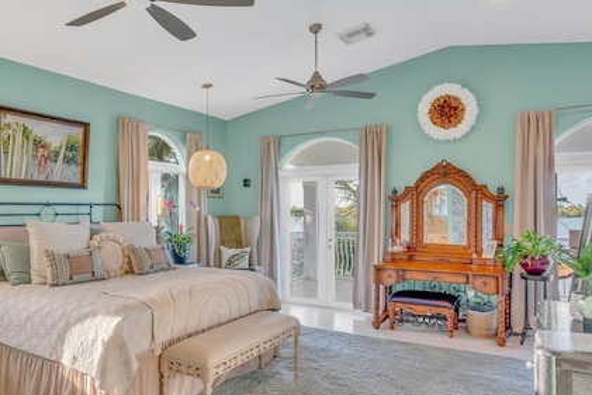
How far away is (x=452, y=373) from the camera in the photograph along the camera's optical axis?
410 centimetres

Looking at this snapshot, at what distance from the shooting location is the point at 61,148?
464 centimetres

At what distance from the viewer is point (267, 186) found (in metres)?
6.82

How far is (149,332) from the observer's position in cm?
286

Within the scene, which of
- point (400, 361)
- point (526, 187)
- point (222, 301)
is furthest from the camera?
point (526, 187)

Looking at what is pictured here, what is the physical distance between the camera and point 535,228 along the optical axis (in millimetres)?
5360

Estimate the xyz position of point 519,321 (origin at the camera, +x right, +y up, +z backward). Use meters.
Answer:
(2.36, -1.33, -5.35)

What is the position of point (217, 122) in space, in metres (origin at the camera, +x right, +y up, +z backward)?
(-1.19, 1.12, -7.12)

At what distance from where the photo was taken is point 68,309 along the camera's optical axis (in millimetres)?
2856

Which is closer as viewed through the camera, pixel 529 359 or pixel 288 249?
pixel 529 359

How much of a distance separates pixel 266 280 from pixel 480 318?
8.10ft

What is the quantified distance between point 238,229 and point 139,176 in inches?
71.1

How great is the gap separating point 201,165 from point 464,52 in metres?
3.31

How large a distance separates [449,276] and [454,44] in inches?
103

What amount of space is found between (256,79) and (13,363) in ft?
13.1

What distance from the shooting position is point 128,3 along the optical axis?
2610 millimetres

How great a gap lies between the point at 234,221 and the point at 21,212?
302cm

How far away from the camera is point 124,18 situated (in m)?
3.81

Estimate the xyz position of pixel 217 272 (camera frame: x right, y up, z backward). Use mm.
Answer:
(-712, -668, -4223)

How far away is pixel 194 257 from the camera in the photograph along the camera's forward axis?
6.37 meters

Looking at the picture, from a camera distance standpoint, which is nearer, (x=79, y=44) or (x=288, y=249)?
(x=79, y=44)

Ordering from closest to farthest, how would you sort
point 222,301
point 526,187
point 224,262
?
point 222,301, point 526,187, point 224,262

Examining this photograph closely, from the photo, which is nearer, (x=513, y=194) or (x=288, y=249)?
(x=513, y=194)
